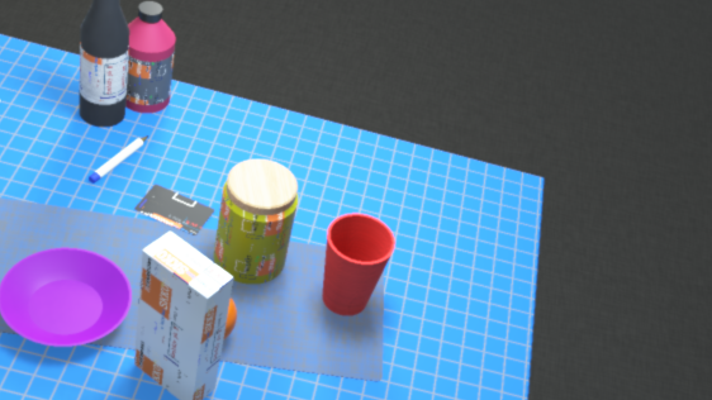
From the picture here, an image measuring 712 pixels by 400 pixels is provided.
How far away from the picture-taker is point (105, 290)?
1.275 metres

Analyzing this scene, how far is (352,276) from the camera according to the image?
1.261 metres

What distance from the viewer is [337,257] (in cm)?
125.0

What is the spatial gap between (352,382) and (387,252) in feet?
0.513

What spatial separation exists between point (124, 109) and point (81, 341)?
0.398 meters

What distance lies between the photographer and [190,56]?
288.5cm

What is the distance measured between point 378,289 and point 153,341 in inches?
12.34

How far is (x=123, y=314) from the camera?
1.236 metres

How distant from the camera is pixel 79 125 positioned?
147.3cm

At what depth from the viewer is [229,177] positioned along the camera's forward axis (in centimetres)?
126.2

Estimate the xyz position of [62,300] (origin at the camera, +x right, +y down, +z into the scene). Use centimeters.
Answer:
(-33.1, 11.4, 125.9)

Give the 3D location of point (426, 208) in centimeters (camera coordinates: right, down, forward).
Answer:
(9.5, 1.1, 148.6)

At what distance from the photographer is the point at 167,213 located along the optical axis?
4.557ft

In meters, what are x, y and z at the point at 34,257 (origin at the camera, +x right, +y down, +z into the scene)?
(-0.366, 0.066, 1.271)

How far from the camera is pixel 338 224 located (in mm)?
1291

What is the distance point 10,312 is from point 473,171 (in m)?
0.661

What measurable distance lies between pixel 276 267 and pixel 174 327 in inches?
8.74
